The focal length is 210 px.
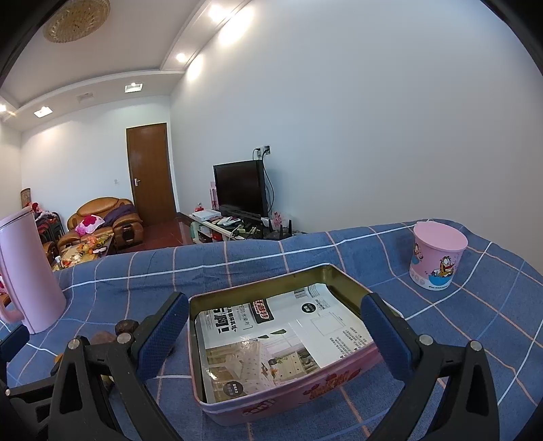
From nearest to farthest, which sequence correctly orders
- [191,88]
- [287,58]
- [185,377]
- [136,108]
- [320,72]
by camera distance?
[185,377] → [320,72] → [287,58] → [191,88] → [136,108]

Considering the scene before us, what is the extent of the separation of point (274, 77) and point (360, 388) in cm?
179.9

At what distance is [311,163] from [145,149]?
145.23 inches

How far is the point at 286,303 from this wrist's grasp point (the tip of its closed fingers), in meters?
0.16

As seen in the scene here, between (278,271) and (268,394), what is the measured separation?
20.7 cm

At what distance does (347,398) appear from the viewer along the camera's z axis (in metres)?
0.14

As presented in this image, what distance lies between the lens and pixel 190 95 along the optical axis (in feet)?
8.26

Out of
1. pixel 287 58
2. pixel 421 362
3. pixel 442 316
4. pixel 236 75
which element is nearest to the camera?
pixel 421 362

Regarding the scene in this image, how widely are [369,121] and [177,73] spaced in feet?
11.42

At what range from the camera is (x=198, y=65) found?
7.098ft

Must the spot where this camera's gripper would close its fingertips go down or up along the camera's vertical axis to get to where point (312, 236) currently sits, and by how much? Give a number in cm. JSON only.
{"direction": "up", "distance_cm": 3.2}

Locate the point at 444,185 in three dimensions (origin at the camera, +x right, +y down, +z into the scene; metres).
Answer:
(0.796, -0.226, 0.713)

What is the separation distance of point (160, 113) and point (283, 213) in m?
3.81

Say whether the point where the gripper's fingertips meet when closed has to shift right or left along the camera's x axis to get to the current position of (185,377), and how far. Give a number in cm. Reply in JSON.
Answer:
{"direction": "left", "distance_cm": 9.3}

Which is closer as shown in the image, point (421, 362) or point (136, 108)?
point (421, 362)

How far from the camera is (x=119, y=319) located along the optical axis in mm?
240

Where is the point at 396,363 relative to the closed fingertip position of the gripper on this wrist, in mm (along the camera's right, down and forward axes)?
(47, 14, -69)

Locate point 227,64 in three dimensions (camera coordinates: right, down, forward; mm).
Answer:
(-505, -1848, 1673)

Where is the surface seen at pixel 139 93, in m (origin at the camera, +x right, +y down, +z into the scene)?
(-2.646, -2.782, 2.768)

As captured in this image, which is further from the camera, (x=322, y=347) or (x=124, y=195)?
(x=124, y=195)

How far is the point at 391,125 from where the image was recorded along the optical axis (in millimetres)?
835

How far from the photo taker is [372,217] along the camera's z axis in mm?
1081

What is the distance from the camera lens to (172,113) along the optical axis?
10.880 ft

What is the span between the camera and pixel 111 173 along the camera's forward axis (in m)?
2.99

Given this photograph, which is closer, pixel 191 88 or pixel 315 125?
pixel 315 125

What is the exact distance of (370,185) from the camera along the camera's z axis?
1.04 meters

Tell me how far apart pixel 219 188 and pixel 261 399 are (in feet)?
6.81
